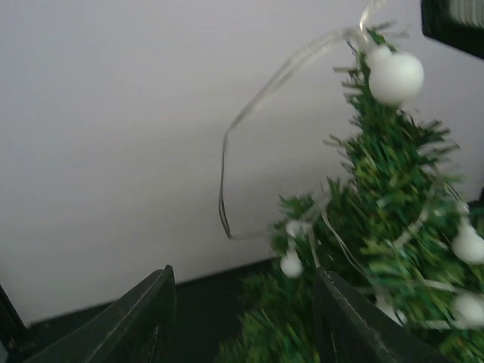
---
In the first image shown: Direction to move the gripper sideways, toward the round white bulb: right.
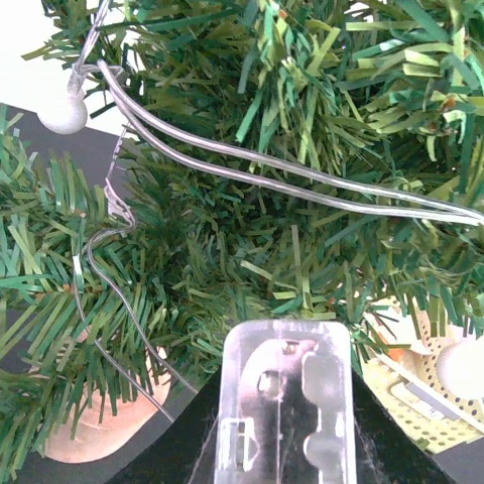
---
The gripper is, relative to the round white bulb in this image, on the right.
